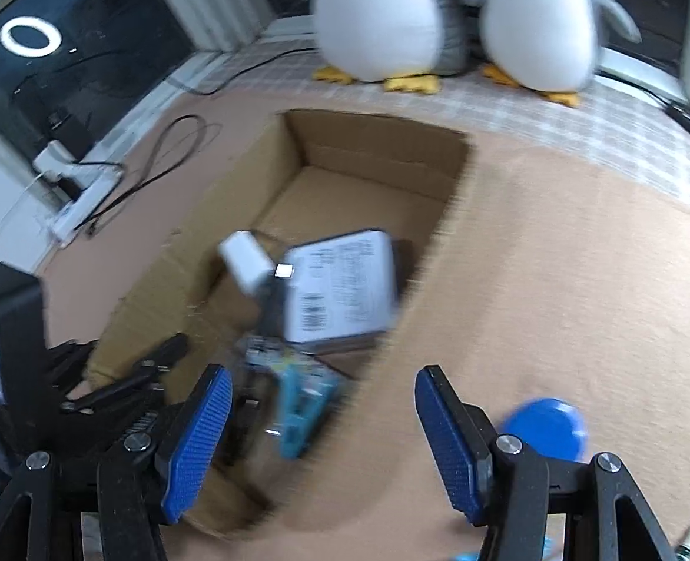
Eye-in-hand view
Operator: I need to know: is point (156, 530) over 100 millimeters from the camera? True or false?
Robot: false
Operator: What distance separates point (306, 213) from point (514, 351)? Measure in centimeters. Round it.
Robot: Roughly 19 centimeters.
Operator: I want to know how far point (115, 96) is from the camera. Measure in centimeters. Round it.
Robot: Looks like 46 centimeters.
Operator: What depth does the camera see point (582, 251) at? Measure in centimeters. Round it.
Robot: Estimated at 21 centimeters.
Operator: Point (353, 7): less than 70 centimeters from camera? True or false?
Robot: true
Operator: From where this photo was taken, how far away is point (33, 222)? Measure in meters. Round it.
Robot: Its depth is about 0.37 meters.
